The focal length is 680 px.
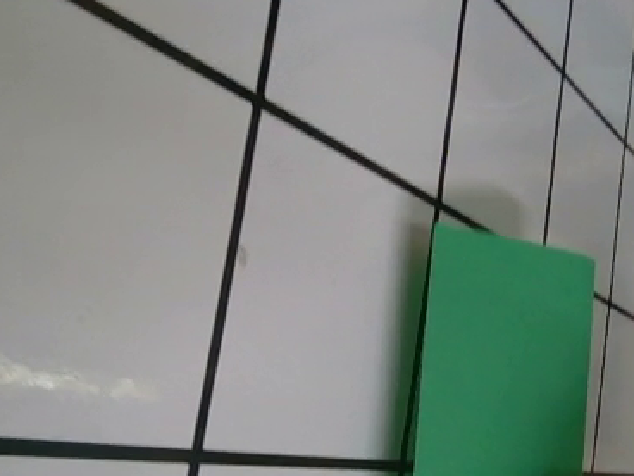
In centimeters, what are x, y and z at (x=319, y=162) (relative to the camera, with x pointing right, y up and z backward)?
(0.0, 2.3, -21.7)

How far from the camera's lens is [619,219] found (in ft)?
1.409

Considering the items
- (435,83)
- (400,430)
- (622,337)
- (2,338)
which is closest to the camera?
(2,338)

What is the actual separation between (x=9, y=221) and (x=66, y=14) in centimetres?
4.9

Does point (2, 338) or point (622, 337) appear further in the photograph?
point (622, 337)

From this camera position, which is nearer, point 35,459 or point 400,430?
point 35,459

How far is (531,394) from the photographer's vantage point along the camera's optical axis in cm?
25.9

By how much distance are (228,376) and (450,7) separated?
177 millimetres

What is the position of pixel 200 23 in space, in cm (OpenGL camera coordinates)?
(-3.1, 5.6, -18.2)

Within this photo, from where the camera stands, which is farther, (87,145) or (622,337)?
(622,337)

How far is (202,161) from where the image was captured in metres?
0.181

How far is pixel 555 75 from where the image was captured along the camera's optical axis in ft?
1.171

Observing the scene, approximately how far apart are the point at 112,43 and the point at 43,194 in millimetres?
41

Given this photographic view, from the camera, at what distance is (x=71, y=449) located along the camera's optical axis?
148mm

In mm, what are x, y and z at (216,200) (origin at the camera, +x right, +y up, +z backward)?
(-27, 10, -184)

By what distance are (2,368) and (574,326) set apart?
21.6 cm

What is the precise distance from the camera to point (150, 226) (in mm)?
167

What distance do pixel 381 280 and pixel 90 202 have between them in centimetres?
11.6

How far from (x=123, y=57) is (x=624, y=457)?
16.16 inches

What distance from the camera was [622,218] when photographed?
0.432 m

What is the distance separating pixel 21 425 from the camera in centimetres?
14.0

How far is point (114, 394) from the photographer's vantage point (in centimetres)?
15.7

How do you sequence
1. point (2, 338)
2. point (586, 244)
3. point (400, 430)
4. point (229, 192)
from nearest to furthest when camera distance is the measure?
point (2, 338) < point (229, 192) < point (400, 430) < point (586, 244)
